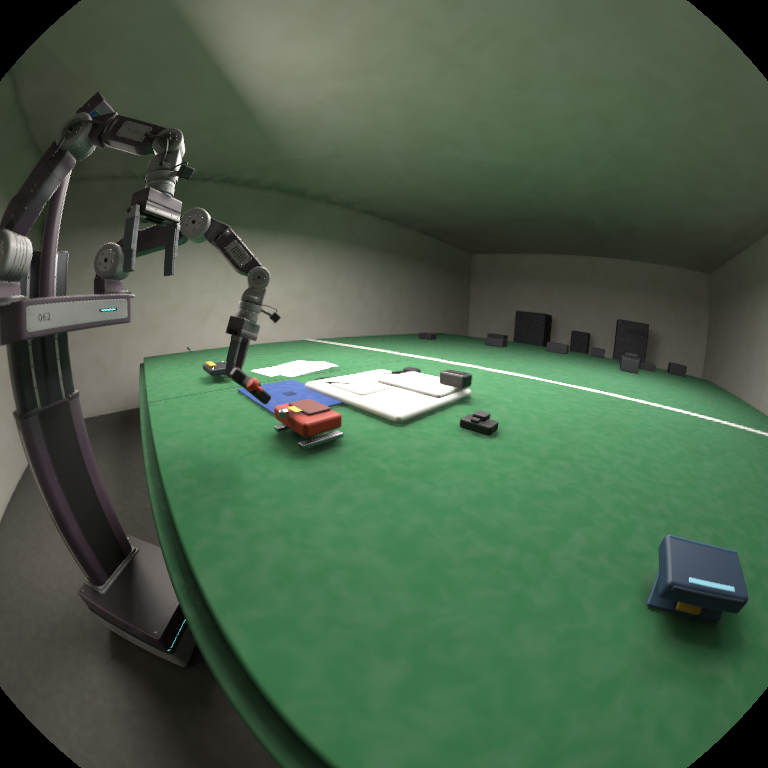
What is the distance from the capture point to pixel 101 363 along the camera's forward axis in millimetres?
2397

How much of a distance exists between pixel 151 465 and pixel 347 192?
4.51 meters

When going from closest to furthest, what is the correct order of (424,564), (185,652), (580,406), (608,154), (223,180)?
(424,564) < (185,652) < (580,406) < (608,154) < (223,180)

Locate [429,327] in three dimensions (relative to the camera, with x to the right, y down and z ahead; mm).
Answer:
(1102, -1369, 7000)

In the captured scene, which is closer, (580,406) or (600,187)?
(580,406)

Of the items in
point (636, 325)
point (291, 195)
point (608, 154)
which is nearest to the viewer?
point (608, 154)

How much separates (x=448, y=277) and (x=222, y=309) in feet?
18.54

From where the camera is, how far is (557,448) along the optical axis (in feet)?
2.65

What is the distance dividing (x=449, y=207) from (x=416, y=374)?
4.17 meters

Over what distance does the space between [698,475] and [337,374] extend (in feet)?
5.91

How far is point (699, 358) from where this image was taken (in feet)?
13.11

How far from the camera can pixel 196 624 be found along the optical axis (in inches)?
10.81

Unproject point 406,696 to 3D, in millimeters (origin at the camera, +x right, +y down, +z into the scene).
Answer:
(24, 339, 190)

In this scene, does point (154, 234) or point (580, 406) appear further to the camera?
point (580, 406)

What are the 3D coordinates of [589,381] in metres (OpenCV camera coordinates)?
(1.549, -0.019, 1.851)

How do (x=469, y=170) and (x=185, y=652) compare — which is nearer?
(x=185, y=652)

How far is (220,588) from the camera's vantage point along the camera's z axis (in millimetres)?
312

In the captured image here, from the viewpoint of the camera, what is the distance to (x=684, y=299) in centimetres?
406.7

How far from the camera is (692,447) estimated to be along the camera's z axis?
700 mm

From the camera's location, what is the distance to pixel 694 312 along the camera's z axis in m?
3.93

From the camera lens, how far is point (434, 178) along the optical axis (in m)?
3.24

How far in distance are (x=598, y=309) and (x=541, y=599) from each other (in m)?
7.71

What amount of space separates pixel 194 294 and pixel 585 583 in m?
4.26
